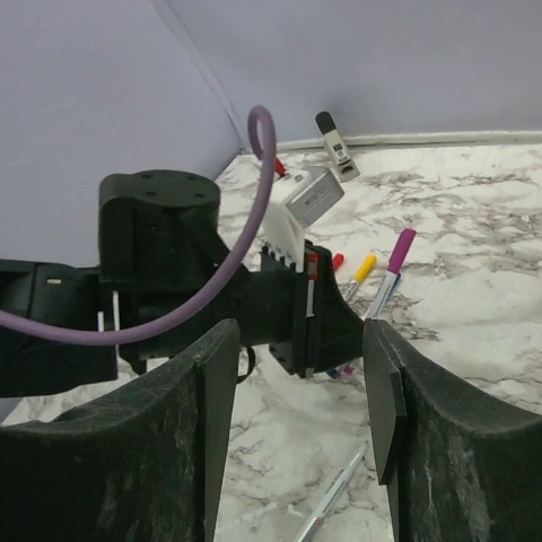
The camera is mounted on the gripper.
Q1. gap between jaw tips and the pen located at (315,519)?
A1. The fingertips are 29.2cm from the pen located at (315,519).

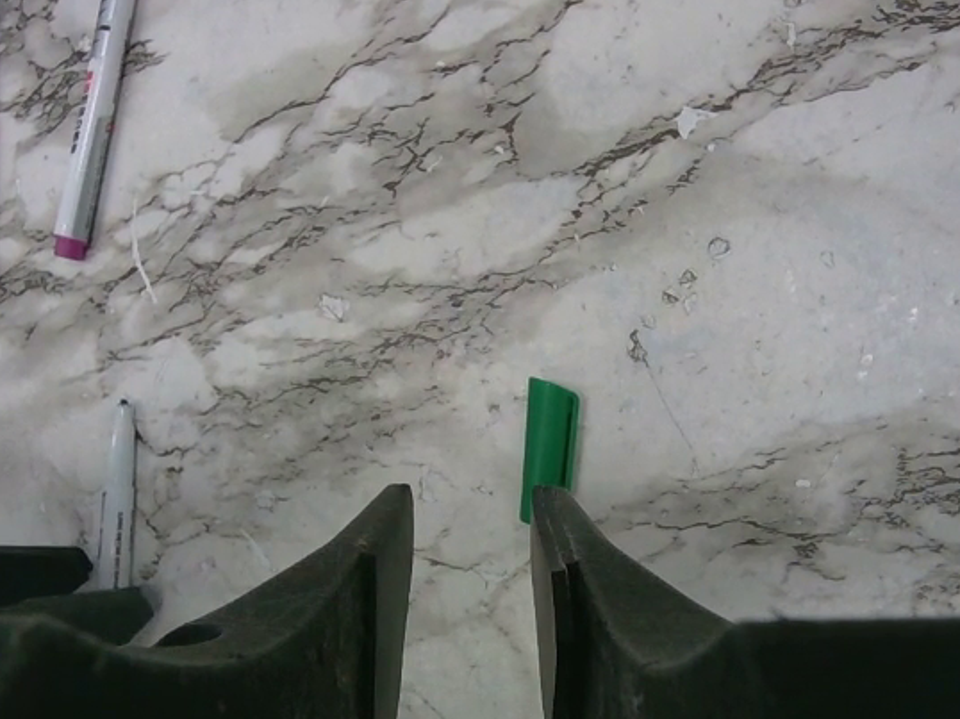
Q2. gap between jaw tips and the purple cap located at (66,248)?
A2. The fingertips are 19.8cm from the purple cap located at (66,248).

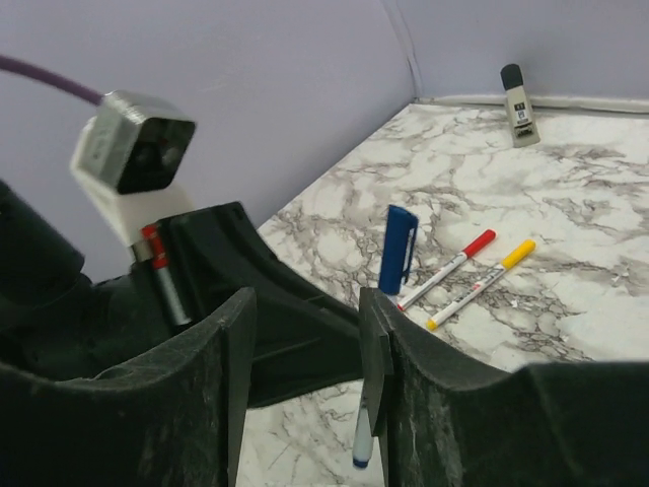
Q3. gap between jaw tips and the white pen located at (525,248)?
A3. The fingertips are 33.3cm from the white pen located at (525,248).

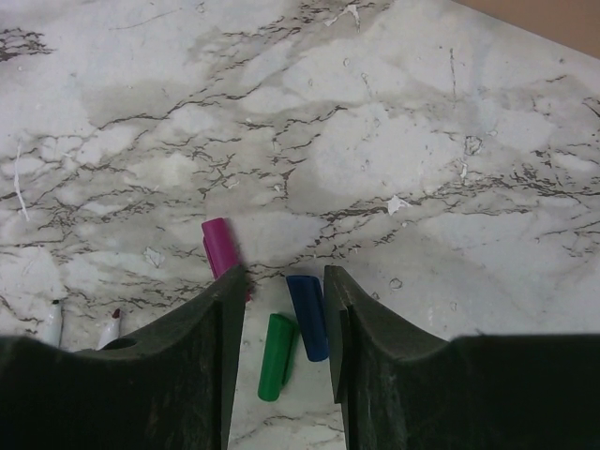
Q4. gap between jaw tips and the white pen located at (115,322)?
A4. The fingertips are 10.5cm from the white pen located at (115,322).

